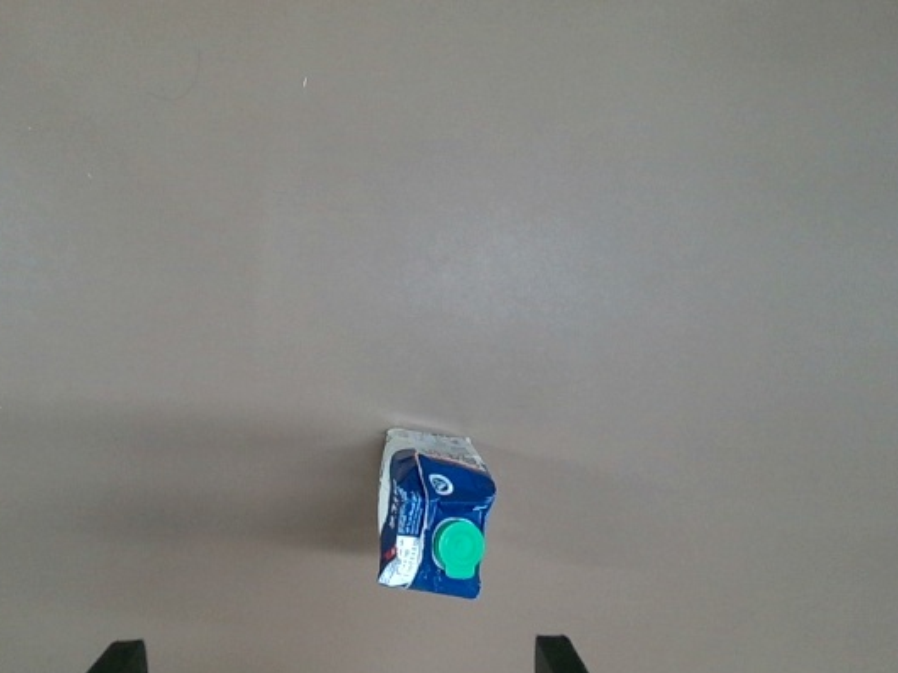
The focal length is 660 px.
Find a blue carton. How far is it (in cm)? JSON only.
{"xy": [436, 499], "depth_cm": 40.6}
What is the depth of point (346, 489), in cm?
60.4
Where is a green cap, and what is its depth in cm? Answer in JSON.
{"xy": [458, 538], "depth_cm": 40.3}
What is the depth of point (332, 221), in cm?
57.6
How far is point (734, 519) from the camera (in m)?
0.609
